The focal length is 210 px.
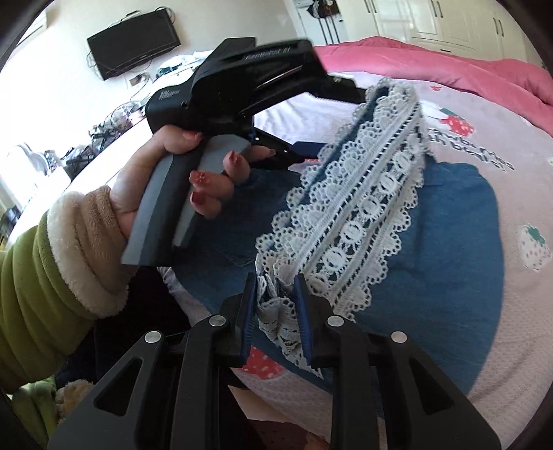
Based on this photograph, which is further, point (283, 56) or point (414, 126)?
point (414, 126)

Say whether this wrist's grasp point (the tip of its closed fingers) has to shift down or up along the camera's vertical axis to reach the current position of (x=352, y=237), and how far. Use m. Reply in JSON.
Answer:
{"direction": "up", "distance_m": 0.031}

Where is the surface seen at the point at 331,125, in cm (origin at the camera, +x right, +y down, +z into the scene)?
(10.1, -18.4, 33.7)

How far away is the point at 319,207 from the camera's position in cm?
14.4

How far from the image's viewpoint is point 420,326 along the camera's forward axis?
0.10 meters

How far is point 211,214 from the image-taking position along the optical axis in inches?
5.48

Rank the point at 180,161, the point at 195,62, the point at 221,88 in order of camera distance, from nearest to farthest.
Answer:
1. the point at 221,88
2. the point at 180,161
3. the point at 195,62

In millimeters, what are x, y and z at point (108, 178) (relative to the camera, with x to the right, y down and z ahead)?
(-1077, -323, 1039)

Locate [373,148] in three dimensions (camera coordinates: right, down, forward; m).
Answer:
(0.072, -0.058, 0.135)

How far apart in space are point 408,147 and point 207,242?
18.9cm

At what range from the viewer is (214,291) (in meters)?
0.16

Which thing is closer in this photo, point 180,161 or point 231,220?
point 180,161

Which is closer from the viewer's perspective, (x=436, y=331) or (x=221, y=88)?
(x=436, y=331)

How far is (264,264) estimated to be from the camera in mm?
137

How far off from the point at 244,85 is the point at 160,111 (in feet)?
0.20

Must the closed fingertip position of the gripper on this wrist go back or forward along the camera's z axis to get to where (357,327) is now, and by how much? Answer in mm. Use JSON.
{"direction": "back", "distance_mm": 59}

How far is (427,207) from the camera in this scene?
0.14m

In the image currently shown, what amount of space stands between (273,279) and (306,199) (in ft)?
0.21

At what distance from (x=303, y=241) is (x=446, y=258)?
0.11 m

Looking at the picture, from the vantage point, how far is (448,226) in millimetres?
125

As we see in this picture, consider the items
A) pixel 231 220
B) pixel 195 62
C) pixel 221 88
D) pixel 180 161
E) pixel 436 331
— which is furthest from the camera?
pixel 195 62

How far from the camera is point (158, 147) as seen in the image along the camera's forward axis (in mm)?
131

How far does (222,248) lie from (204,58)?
184.1 centimetres

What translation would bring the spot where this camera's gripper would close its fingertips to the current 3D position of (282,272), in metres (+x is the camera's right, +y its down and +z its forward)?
(0.004, -0.009, 0.000)

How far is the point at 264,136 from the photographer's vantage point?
7.57 inches

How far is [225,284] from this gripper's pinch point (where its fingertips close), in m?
0.05

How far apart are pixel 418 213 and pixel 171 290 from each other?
263mm
